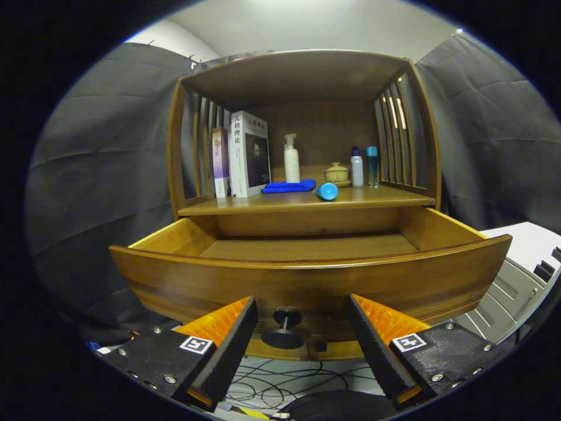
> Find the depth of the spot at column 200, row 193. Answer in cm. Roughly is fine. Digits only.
48
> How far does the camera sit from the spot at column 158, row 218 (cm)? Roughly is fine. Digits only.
85
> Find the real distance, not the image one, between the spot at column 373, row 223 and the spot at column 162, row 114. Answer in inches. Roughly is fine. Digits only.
50
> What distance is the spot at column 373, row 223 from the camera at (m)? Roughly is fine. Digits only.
0.44
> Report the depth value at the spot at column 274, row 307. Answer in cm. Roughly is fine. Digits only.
15
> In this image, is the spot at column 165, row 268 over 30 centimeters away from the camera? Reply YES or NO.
NO
